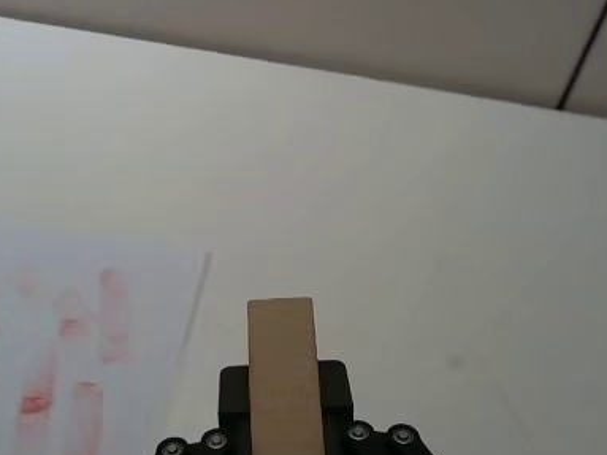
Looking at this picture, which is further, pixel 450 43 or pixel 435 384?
pixel 450 43

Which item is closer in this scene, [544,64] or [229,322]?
[229,322]

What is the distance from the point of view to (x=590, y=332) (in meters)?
0.30

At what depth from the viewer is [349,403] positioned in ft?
0.52

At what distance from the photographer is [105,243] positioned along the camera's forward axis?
31.1 cm

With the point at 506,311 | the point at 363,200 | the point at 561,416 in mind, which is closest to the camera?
the point at 561,416

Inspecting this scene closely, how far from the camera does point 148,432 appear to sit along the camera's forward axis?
0.25m

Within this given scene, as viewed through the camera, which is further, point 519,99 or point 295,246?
point 519,99

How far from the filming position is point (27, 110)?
0.37m

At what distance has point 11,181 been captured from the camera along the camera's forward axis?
0.33m

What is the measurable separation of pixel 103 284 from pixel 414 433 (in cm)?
19.1

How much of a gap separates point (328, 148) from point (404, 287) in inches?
3.94

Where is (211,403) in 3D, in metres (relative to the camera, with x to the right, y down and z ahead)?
(-0.039, 0.075, 0.264)

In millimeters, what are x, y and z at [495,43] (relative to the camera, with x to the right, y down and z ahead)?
(115, -111, 383)

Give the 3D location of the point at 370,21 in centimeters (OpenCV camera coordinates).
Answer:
(4.1, -12.8, 38.8)

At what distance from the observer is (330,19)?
0.39 metres

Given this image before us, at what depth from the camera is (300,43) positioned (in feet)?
1.34

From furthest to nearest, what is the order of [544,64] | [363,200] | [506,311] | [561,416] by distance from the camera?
[544,64] > [363,200] > [506,311] > [561,416]

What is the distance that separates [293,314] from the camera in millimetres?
166

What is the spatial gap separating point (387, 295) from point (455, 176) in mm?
91

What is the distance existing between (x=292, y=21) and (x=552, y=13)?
0.15 meters

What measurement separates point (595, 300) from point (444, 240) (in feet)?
0.25

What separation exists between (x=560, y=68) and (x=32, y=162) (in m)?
0.32
